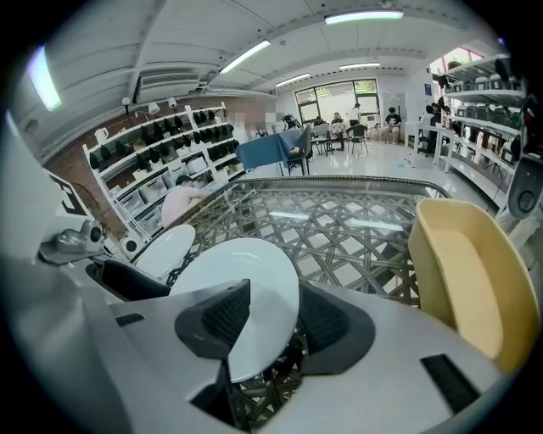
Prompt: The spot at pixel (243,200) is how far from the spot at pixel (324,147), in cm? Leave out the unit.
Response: 390.8

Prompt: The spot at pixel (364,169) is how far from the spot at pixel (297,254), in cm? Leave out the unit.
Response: 247.2

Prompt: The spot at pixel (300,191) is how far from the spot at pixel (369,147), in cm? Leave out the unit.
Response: 426.5

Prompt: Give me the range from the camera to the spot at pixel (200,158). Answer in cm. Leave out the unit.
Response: 228.1

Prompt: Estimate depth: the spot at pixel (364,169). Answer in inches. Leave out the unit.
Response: 74.0

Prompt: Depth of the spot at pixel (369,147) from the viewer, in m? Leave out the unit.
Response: 2.914

